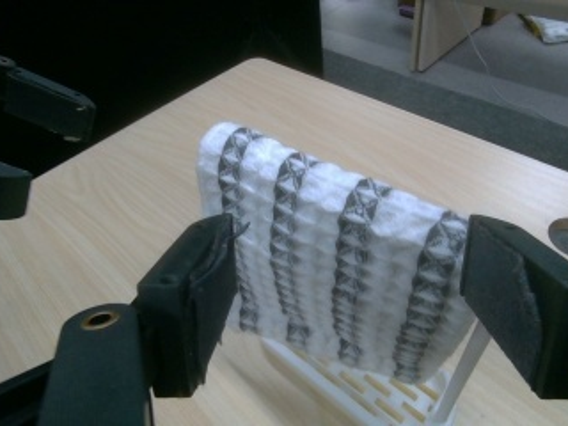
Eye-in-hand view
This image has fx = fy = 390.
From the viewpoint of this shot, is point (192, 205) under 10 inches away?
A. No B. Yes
A
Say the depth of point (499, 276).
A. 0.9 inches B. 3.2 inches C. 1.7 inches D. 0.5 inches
B
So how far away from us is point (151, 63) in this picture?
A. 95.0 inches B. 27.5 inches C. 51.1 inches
C
